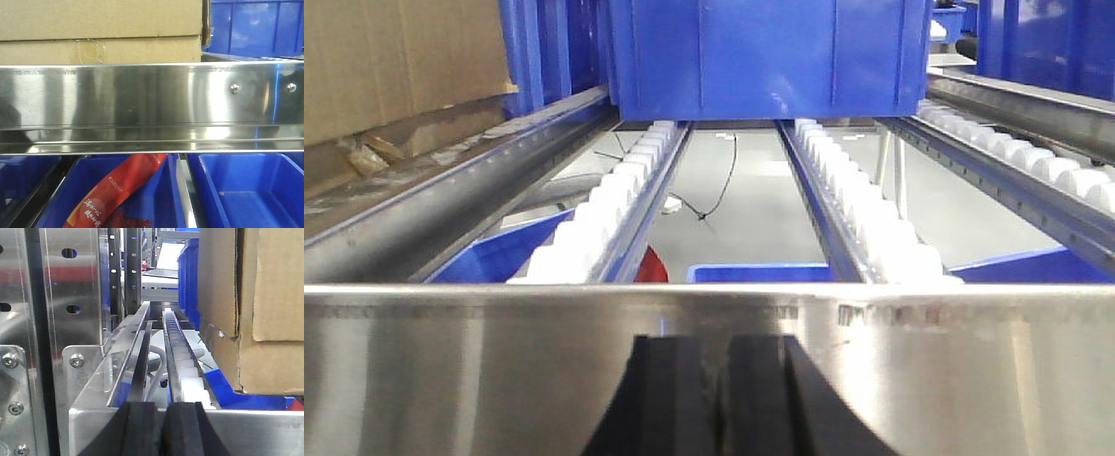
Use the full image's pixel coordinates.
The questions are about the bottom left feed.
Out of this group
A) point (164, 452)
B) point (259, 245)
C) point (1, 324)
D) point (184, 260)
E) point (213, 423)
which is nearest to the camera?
point (164, 452)

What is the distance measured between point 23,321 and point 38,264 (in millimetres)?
50

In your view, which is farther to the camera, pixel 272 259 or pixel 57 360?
pixel 57 360

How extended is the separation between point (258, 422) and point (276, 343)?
8.1 cm

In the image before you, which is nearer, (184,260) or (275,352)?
(275,352)

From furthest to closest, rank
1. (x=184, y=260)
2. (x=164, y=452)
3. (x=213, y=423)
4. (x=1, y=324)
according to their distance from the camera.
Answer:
(x=184, y=260), (x=1, y=324), (x=213, y=423), (x=164, y=452)

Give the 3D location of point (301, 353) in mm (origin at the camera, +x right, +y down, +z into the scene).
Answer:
(114, 9, 237)

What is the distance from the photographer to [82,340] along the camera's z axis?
28.2cm

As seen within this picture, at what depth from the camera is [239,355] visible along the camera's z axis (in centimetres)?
24.1

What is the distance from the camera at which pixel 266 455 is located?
0.583 ft

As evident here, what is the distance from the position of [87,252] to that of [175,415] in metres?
0.196

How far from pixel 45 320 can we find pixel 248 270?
17.7 centimetres

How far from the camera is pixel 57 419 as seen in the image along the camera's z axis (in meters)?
0.318

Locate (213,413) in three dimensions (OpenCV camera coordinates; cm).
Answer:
(3.4, 4.0, 17.3)

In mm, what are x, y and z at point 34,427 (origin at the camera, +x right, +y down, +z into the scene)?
(-114, 83, 306)

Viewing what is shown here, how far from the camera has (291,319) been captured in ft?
0.753

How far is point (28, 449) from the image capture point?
31.1 centimetres

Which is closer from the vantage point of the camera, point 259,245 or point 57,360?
point 259,245

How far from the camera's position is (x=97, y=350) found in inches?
11.13

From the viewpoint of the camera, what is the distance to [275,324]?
231 millimetres

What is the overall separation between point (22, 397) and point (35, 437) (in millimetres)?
49

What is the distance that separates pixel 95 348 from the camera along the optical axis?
28.2cm

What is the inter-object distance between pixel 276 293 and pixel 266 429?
0.336ft
